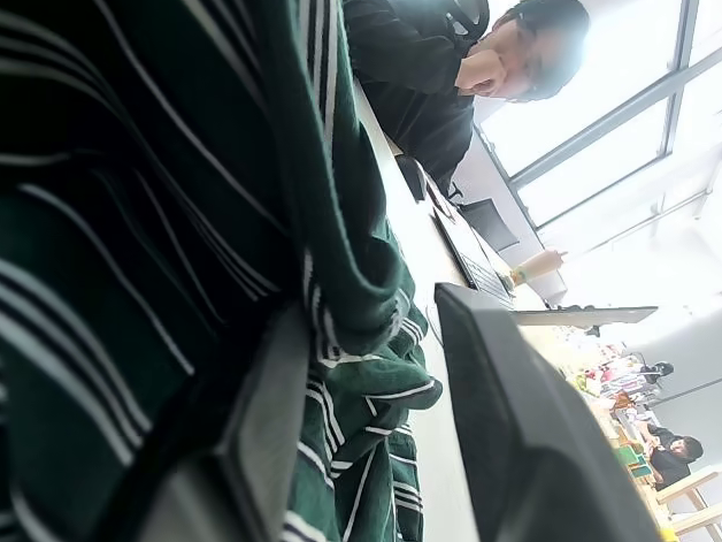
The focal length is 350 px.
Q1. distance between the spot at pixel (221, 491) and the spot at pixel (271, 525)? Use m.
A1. 0.016

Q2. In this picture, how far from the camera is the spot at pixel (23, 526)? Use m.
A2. 0.072

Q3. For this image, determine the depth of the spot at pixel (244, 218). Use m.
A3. 0.088

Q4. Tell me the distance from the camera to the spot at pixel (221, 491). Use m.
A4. 0.056

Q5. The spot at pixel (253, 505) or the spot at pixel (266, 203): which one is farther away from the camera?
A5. spot at pixel (266, 203)

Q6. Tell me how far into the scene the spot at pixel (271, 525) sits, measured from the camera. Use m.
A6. 0.064

